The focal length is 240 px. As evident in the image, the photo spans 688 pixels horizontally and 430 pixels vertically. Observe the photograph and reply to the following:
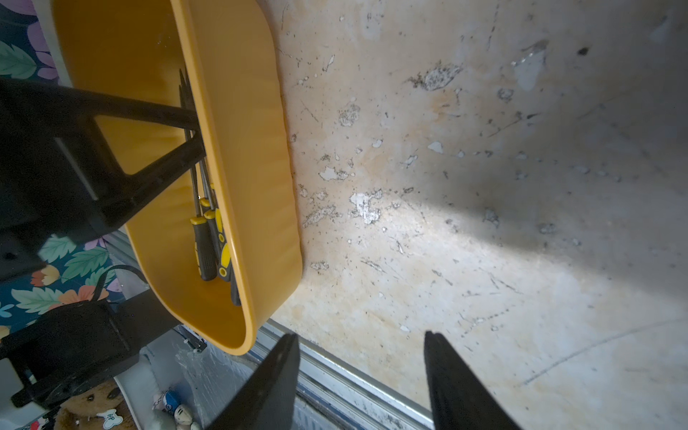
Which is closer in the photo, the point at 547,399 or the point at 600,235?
the point at 600,235

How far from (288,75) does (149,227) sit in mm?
176

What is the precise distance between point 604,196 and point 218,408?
1.939ft

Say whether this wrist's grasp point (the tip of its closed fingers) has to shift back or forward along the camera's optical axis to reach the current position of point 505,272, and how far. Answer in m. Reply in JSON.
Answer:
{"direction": "forward", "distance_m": 0.035}

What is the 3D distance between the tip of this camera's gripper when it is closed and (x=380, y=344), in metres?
0.110

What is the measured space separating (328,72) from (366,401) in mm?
254

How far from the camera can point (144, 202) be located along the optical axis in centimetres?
13.0

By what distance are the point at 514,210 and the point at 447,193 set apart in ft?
0.104

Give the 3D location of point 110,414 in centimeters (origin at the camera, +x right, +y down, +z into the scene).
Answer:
(-57.6, 45.2, 57.6)

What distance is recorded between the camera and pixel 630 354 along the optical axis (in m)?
0.113

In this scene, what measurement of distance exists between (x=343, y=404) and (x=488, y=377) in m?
0.156

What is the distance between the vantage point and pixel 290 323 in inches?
9.68

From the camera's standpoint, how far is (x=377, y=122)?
0.459 feet

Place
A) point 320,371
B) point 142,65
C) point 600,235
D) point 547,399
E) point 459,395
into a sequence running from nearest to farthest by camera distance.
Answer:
point 459,395
point 600,235
point 547,399
point 142,65
point 320,371

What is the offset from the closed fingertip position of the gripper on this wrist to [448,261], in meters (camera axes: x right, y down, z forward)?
(0.053, -0.023, 0.049)

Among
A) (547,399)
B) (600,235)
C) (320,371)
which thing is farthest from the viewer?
(320,371)

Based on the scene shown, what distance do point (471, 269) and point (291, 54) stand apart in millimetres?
164

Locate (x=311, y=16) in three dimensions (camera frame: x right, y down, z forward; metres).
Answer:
(-0.023, -0.106, 0.140)

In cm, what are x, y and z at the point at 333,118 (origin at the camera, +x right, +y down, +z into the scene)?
(-1.1, -5.5, 15.3)

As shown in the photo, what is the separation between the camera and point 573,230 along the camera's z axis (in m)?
0.110

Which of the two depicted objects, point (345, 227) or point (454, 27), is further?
point (345, 227)

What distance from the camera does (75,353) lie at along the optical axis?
25.8 centimetres

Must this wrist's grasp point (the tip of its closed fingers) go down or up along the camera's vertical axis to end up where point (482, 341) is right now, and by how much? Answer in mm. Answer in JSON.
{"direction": "down", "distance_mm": 24}

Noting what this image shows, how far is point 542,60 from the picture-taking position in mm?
99

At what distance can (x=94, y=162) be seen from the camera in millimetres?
112

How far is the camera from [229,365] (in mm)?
348

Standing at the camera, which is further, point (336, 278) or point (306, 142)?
point (336, 278)
